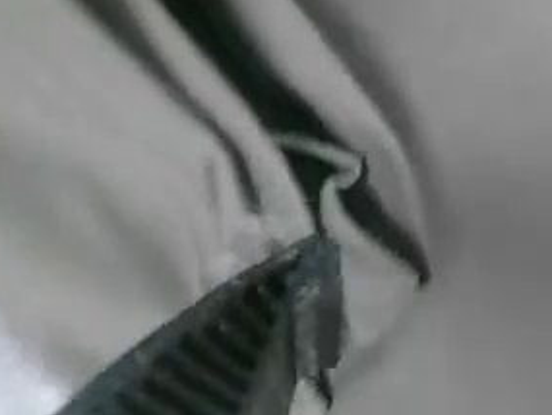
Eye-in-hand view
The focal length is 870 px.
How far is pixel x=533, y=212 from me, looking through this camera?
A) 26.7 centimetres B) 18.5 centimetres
B
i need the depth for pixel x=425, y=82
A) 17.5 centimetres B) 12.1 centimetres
A
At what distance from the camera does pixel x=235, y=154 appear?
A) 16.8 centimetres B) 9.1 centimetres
A
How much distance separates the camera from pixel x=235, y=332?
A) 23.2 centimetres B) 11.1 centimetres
B
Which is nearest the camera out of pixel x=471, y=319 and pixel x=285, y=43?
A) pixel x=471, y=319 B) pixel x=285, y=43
B
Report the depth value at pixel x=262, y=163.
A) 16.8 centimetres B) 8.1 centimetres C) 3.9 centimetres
A
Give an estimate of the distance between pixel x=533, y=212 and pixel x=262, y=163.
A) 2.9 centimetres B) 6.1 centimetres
B
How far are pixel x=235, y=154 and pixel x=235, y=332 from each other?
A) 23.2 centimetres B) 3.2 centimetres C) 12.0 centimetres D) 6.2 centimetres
D
